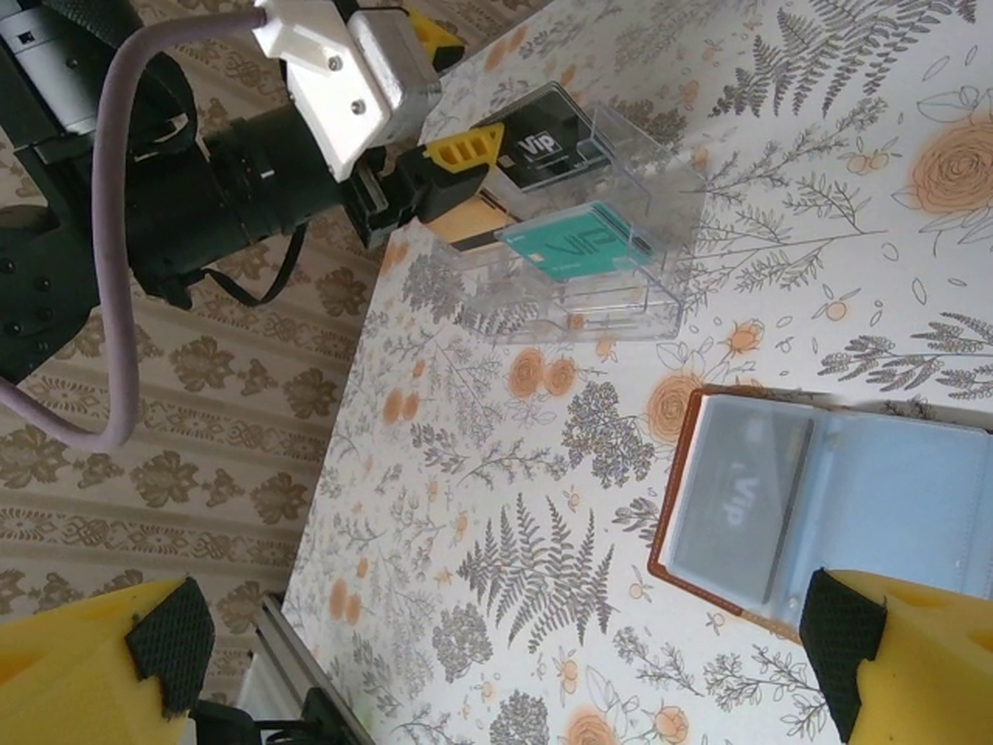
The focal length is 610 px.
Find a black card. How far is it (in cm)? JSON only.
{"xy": [546, 124], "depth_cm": 33.9}
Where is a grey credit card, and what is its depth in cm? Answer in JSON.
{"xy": [736, 505], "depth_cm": 28.9}
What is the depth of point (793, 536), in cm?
26.4
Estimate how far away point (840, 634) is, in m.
0.09
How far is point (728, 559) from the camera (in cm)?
28.4
